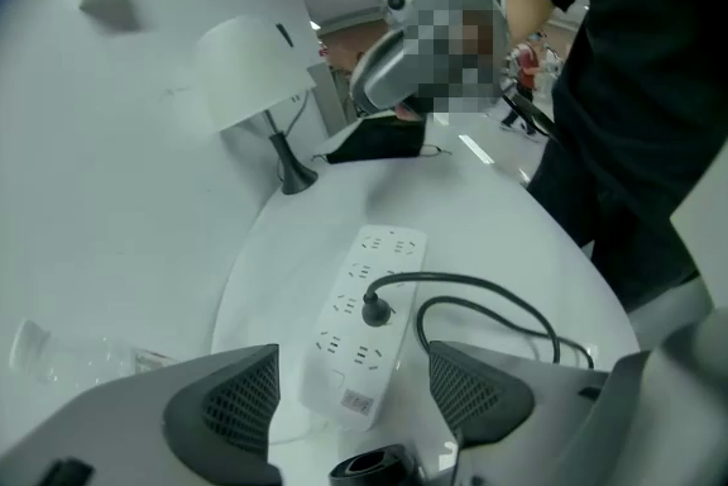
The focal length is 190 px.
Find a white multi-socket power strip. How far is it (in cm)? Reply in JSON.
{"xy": [360, 261], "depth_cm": 22.8}
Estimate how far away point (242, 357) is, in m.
0.06
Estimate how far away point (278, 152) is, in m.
0.37
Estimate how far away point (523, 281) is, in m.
0.18
